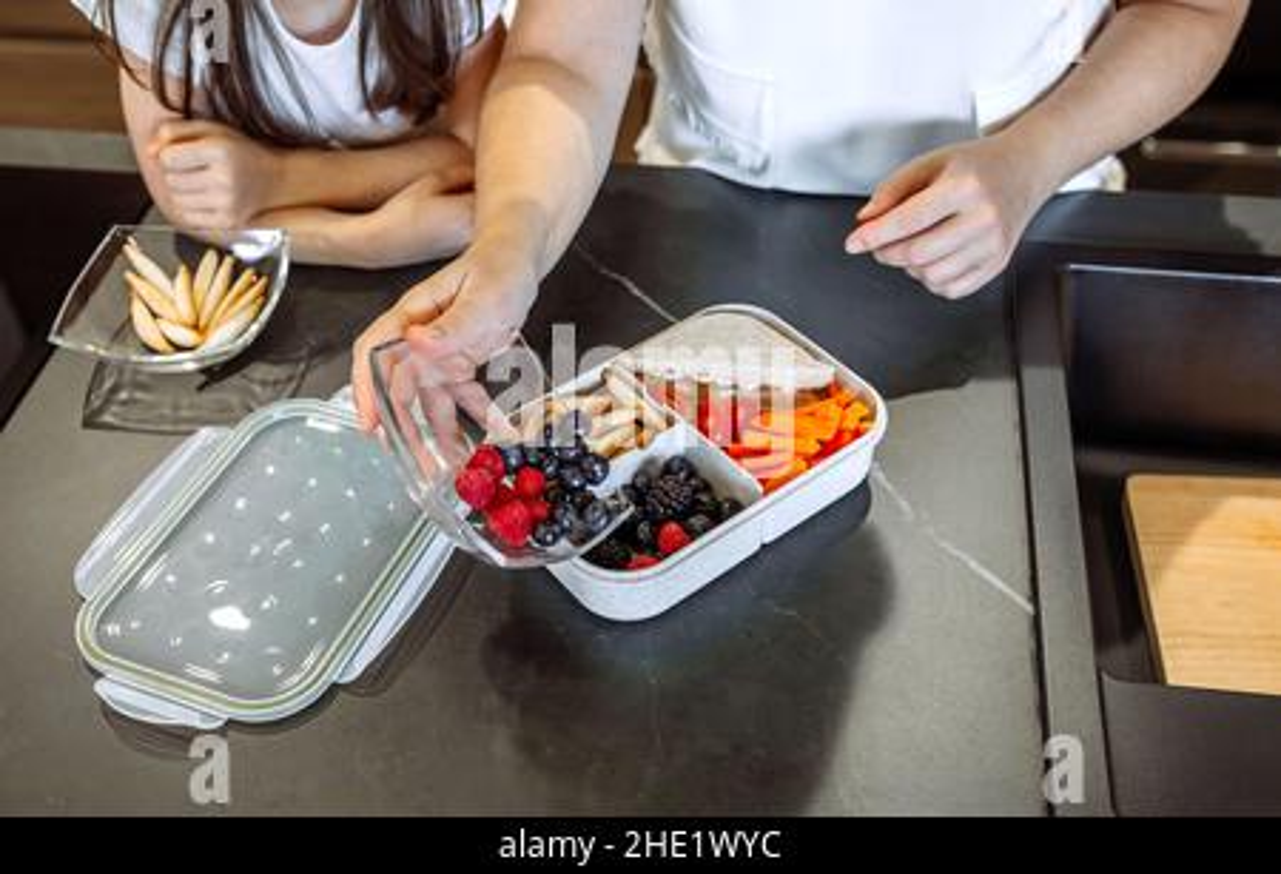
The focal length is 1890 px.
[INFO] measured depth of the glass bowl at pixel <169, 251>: 1.22 m.
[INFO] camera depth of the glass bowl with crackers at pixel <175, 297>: 1.18 m.
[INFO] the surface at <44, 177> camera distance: 1.29 m.
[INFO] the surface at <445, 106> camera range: 1.31 m.
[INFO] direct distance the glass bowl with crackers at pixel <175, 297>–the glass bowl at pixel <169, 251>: 0.05 m.
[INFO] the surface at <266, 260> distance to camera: 1.20 m.
